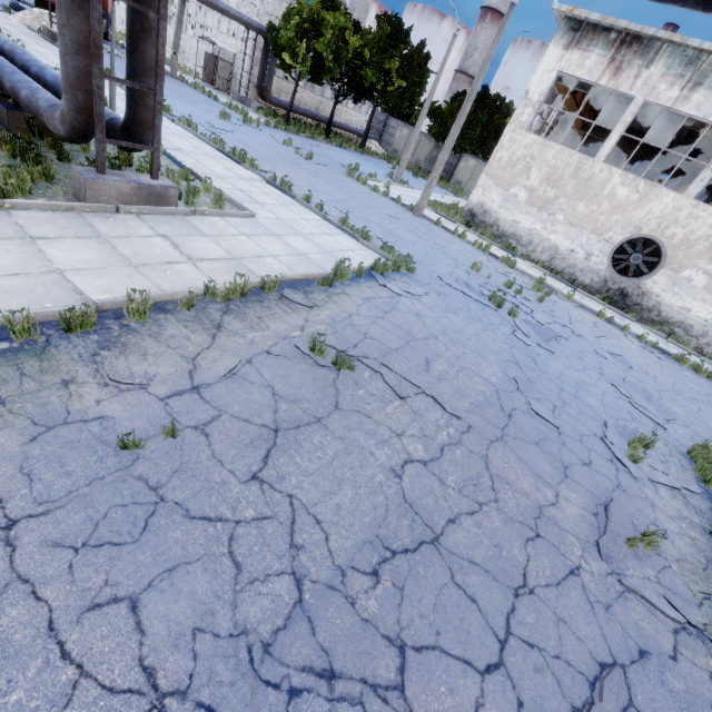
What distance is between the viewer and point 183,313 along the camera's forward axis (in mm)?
5355

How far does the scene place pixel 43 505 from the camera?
2.83m

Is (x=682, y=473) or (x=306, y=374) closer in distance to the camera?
(x=306, y=374)

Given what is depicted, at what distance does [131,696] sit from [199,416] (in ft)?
7.67

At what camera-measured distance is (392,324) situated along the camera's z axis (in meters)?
7.63

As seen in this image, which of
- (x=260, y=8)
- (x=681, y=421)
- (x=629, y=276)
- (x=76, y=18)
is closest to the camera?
(x=76, y=18)

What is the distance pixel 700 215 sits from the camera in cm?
1565

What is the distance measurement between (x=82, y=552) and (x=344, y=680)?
2.19 metres

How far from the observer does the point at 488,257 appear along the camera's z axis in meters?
16.6

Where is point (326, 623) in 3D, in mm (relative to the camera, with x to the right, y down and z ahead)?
(-241, 2183, 2904)

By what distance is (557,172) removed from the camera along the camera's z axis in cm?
1817

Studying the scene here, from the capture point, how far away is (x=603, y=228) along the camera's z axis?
17.7m

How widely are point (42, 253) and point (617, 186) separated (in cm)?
2175

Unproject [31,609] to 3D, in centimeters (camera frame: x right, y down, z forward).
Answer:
(-215, 168, 236)

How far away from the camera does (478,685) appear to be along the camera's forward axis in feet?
9.68

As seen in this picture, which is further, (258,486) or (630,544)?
(630,544)

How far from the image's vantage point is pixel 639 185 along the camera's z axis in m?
16.5

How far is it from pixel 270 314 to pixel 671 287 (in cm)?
1971

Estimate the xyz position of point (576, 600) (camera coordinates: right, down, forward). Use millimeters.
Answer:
(2442, 2701, 3938)

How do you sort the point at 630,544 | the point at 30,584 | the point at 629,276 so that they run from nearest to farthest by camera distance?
the point at 30,584 < the point at 630,544 < the point at 629,276

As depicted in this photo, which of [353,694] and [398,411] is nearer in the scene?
[353,694]

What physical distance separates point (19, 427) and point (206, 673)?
8.72 ft

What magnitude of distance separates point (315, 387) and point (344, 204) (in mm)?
11755
